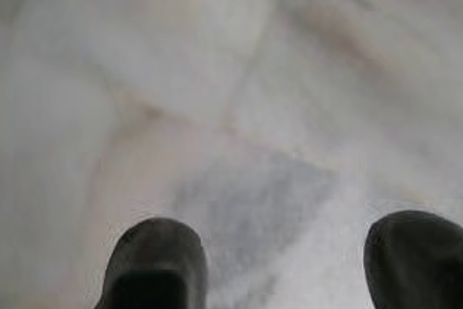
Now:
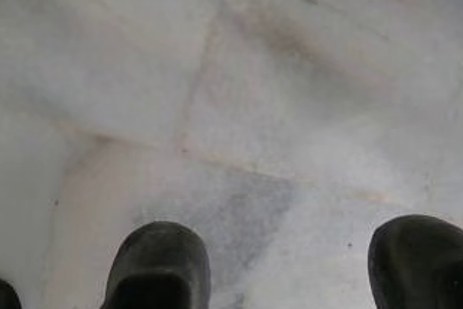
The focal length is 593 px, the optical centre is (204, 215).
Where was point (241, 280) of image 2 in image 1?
[274, 263]
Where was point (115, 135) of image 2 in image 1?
[166, 108]
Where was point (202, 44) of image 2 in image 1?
[261, 33]
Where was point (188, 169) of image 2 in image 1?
[234, 149]
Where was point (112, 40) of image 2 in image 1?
[173, 18]
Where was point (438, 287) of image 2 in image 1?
on the gripper
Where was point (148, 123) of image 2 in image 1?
[200, 101]
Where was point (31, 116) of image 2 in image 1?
[86, 81]
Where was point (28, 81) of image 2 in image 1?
[87, 47]
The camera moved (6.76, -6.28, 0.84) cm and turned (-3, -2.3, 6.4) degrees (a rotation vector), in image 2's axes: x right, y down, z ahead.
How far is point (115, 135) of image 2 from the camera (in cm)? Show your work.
Match in image 1: (166, 108)
Lens distortion: small
With the camera's turn undone = (166, 108) rotated by (3, 2.3, -6.4) degrees = (176, 80)
Parallax in x = 176 - 115 = 61 px
Pixels from centre = 176 - 204 = -28 px
Depth = (focal length * move right - pixels from centre * move ahead) / parallax = (593 * 6.76 - (-28) * 0.84) / 61 = (4008.68 - (-23.52)) / 61 = 4032.2 / 61 = 66.1 cm
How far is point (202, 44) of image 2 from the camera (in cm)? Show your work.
Match in image 1: (261, 33)
Lens distortion: small
With the camera's turn undone = (261, 33) rotated by (3, 2.3, -6.4) degrees = (263, -9)
Parallax in x = 263 - 202 = 61 px
Pixels from centre = 263 - 204 = 59 px
Depth = (focal length * move right - pixels from centre * move ahead) / parallax = (593 * 6.76 - 59 * 0.84) / 61 = (4008.68 - 49.56) / 61 = 3959.12 / 61 = 64.9 cm
